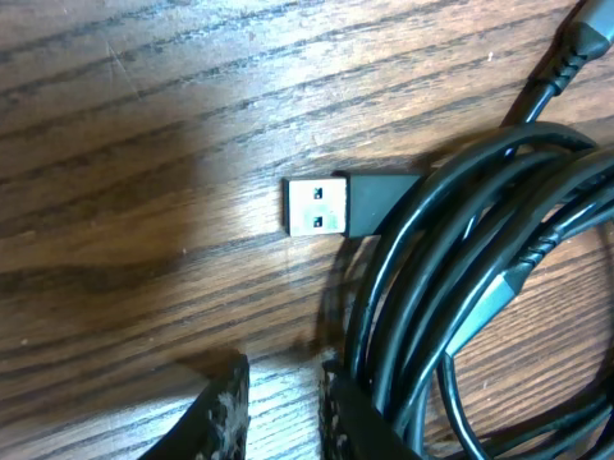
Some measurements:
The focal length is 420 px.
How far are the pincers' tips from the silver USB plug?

Approximately 42 millimetres.

